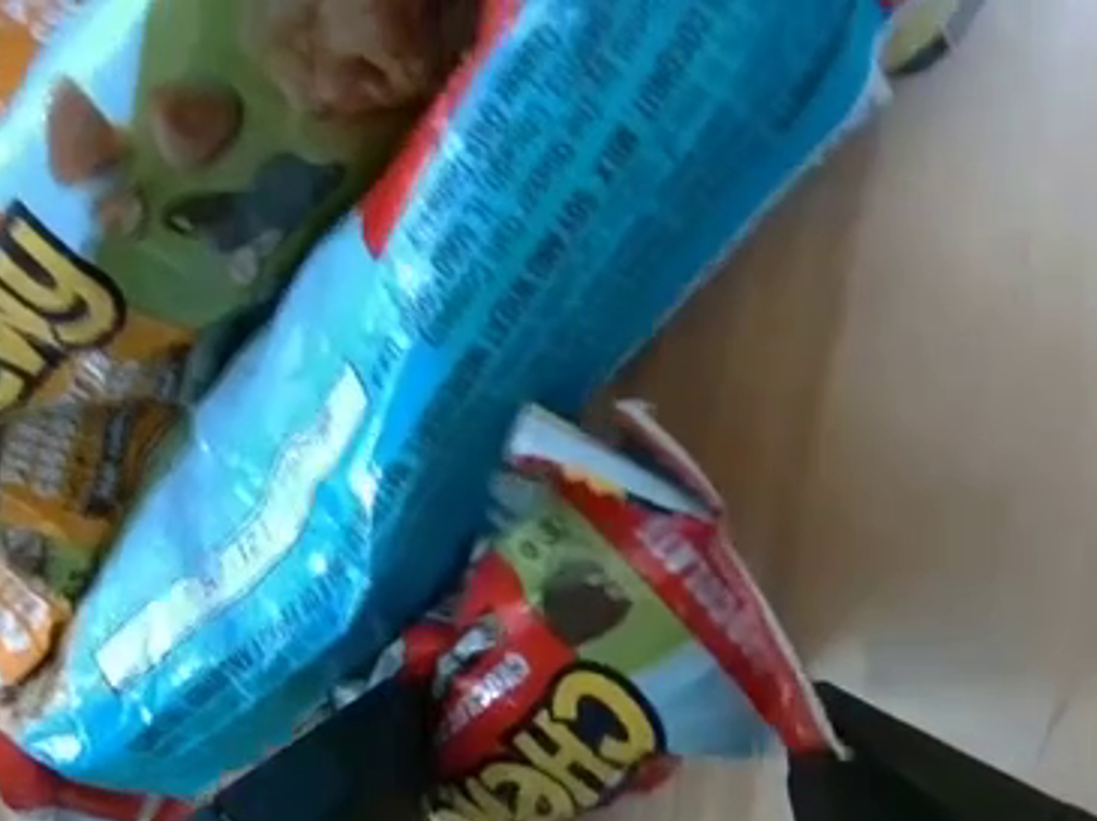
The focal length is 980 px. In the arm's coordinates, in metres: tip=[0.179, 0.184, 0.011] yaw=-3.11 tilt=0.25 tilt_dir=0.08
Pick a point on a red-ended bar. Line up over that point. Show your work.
Red-ended bar: at (569, 678)
Where the gripper would land: (606, 720)
Gap right in the image: about -0.002 m
Gap up in the image: about 0.014 m
Image right, in the arm's axes = (cos(yaw), sin(yaw)) = (cos(-3.11), sin(-3.11)) = (-1.000, -0.032)
Image up, in the arm's axes = (-sin(yaw), cos(yaw)) = (0.032, -1.000)
Move = gap right * image right + gap up * image up = -0.002 * (-1.000, -0.032) + 0.014 * (0.032, -1.000) = (0.002, -0.014) m
Target = tip + move = (0.179, 0.184) + (0.002, -0.014) = (0.181, 0.170) m
Length of the move = sqrt(0.002^2 + (-0.014)^2) = 0.014 m
Lined up before the move (within 0.02 m)? 0.014 < 0.02, so yes
